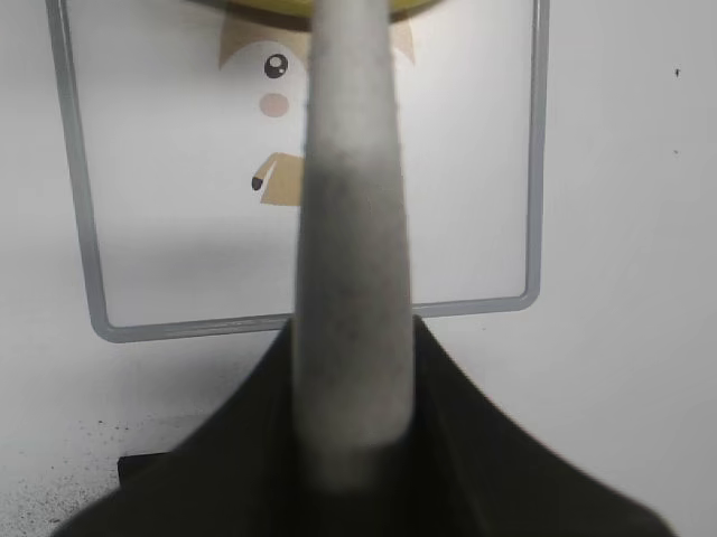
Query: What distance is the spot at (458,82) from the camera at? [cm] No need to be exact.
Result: I'd estimate 26 centimetres.
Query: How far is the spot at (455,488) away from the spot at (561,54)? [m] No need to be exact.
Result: Just about 0.25 metres.
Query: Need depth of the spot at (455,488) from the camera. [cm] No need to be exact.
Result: 6 centimetres, roughly.
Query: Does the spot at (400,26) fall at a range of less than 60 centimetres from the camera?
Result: yes
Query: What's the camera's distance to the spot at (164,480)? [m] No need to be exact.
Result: The spot at (164,480) sits about 0.06 metres away.
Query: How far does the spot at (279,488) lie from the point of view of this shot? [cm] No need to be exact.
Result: 7 centimetres or so.
